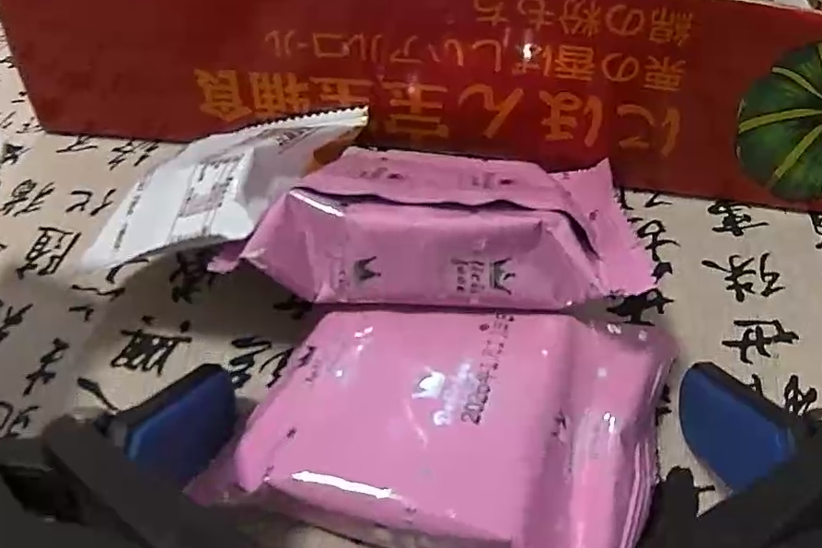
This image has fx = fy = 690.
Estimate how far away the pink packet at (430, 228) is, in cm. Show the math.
Physical size ~ 8.3 cm
Opposite edges: (261, 223), (635, 235)
Size in the image = sqrt((635 - 261)**2 + (235 - 223)**2) = 374 px
Distance = focal length * physical size / size in the image = 690 * 8.3 / 374 = 15.3 cm
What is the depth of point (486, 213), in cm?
14.7
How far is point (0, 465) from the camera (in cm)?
7.1
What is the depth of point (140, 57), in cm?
20.6
